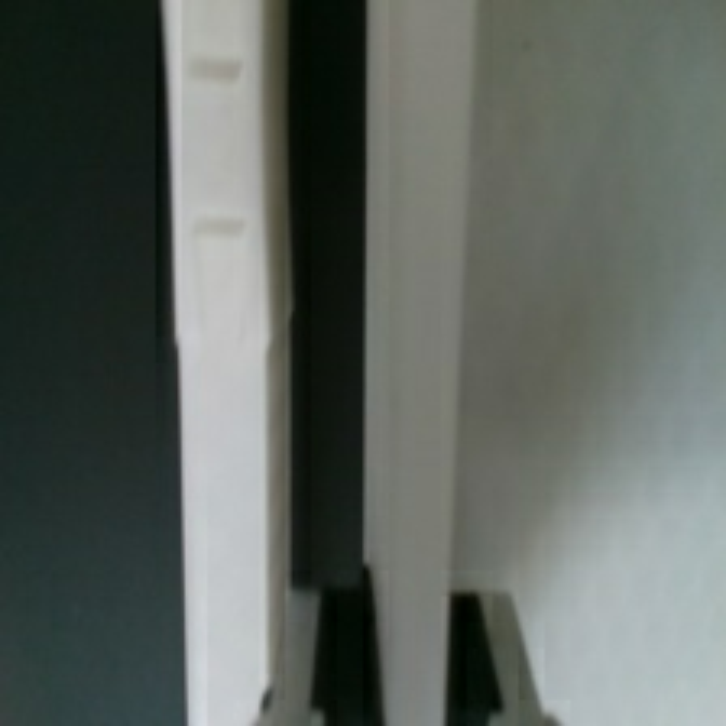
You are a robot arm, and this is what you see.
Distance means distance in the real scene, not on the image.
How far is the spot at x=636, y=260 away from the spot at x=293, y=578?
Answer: 10.4 centimeters.
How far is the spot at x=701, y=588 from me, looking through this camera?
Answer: 11.2 centimeters.
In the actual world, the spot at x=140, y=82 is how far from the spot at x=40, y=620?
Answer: 9.9 centimeters.
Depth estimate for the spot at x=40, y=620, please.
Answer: 16.0 centimeters.
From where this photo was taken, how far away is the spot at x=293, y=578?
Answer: 15.4 centimeters.
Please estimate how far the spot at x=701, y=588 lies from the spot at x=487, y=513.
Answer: 4.8 centimeters.
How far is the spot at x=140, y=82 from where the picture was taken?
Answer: 14.1 centimeters.
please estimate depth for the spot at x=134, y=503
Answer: 15.4 centimeters.
